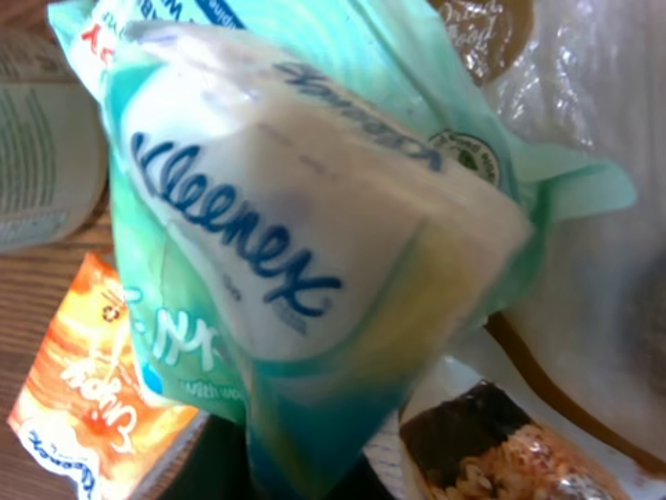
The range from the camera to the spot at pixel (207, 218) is 65 mm.
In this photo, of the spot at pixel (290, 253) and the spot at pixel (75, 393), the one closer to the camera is the spot at pixel (290, 253).
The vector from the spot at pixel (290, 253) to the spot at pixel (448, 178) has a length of 25 mm.
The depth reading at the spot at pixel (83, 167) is 120 mm.
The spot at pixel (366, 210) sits 61 mm from the camera.
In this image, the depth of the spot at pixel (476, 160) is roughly 81 mm.
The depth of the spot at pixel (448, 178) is 67 mm.
